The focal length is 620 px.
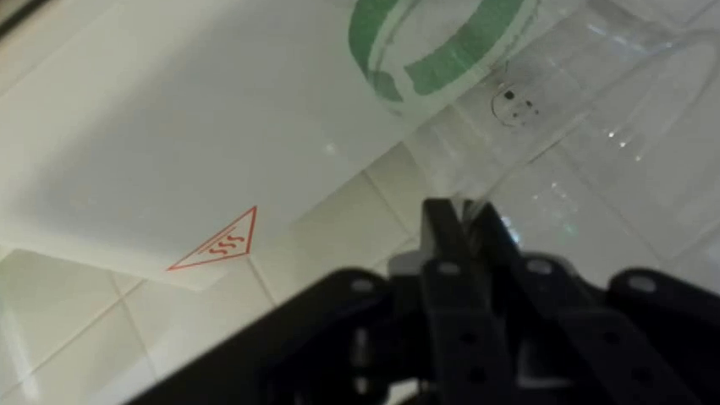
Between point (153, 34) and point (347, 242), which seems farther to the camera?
point (347, 242)

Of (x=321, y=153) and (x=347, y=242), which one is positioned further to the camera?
(x=347, y=242)

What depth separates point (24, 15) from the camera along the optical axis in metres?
0.171

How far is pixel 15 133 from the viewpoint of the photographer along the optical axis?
0.655 feet

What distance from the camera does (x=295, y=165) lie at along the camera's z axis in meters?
0.316

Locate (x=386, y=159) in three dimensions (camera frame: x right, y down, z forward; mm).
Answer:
(19, -32, 458)

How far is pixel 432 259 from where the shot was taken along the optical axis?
13.2 cm

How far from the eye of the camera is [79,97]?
20.1 centimetres

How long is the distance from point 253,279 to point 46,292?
205 mm

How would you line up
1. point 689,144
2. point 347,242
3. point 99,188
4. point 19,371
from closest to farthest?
point 99,188 → point 689,144 → point 347,242 → point 19,371

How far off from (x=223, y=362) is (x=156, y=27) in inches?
5.28

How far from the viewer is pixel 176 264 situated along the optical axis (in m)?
0.330

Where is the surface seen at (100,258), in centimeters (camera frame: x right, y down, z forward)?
(-12.0, 2.6, 28.6)

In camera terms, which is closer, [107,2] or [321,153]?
[107,2]

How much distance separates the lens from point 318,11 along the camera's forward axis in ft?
0.760

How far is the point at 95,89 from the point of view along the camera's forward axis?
0.666 ft

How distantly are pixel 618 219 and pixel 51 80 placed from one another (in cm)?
32.9

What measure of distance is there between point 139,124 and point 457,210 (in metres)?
0.130

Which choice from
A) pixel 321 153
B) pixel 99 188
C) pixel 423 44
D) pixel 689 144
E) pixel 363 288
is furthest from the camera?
pixel 689 144

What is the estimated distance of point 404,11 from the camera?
0.177 m

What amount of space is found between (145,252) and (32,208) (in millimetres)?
77

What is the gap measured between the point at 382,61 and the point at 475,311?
10.0cm

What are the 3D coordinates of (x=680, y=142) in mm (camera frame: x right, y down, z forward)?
(200, -38, 389)
